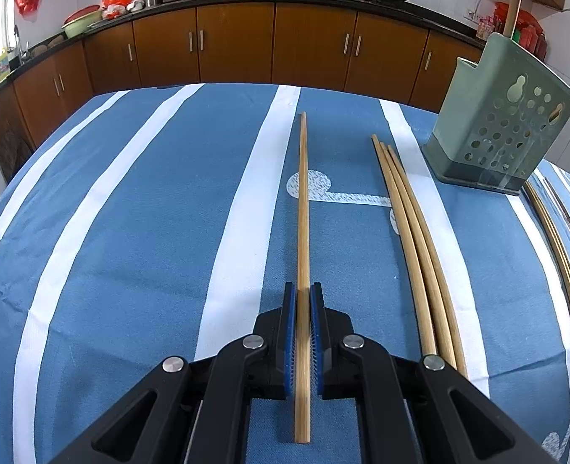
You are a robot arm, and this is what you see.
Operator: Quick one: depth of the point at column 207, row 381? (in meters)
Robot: 0.065 meters
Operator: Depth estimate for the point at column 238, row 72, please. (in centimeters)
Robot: 112.2 centimeters
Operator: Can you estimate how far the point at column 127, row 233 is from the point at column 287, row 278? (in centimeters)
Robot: 10.8 centimeters
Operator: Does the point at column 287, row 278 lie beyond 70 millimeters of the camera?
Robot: yes
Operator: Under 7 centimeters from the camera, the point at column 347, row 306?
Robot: no
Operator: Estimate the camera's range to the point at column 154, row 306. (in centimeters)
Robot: 12.1 centimeters
